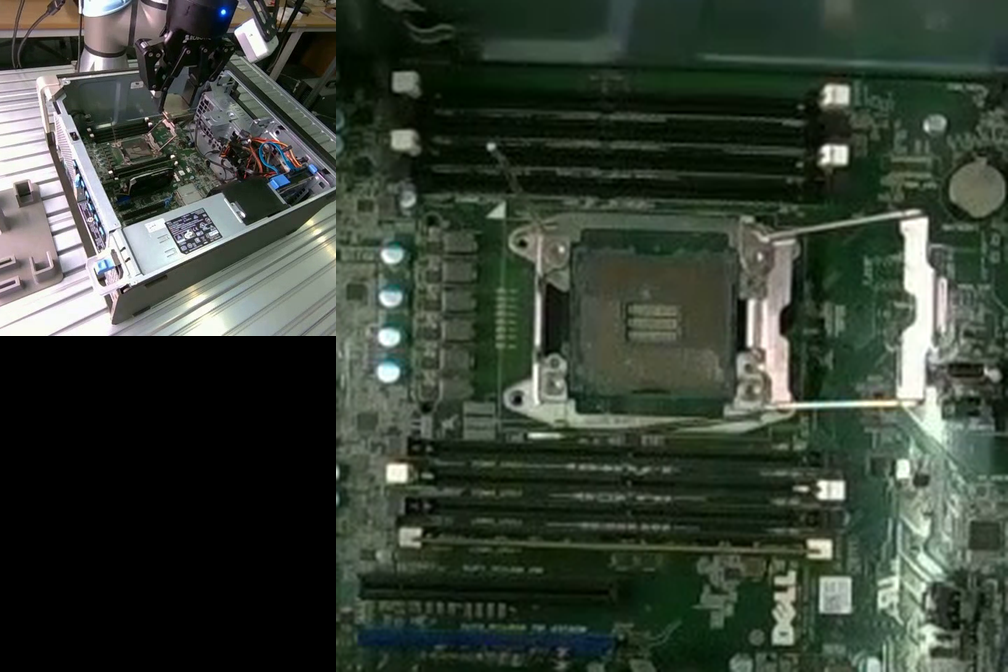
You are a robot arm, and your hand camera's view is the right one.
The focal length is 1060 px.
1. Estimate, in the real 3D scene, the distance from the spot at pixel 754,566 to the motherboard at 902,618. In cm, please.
About 5.7 cm.
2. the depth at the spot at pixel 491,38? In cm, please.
Looks like 37.8 cm.
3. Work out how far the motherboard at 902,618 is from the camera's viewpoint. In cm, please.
37.7 cm.
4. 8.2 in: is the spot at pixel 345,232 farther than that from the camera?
yes
